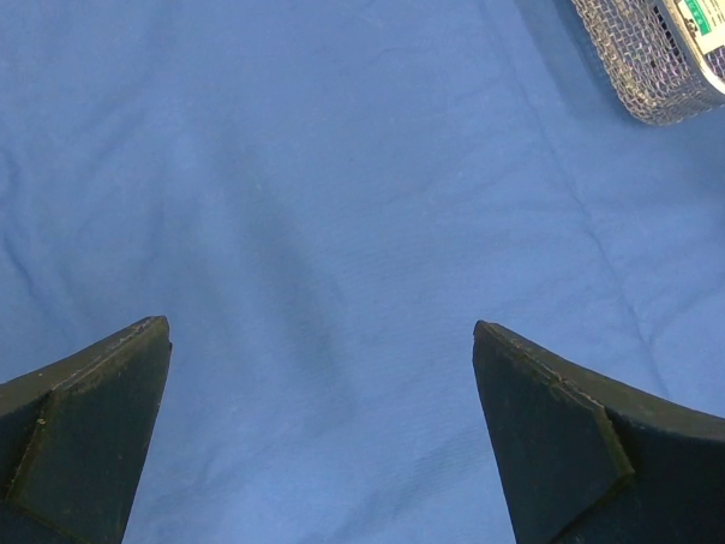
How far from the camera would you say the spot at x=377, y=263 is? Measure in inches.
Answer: 11.9 in or so.
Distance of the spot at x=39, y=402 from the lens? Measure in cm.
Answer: Maybe 8.3 cm.
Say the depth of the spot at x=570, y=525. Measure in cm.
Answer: Around 9.4 cm.
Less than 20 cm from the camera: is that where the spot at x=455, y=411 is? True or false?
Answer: false
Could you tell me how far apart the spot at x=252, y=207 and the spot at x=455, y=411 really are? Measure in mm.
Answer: roughly 165 mm
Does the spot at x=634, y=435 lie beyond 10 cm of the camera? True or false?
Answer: false
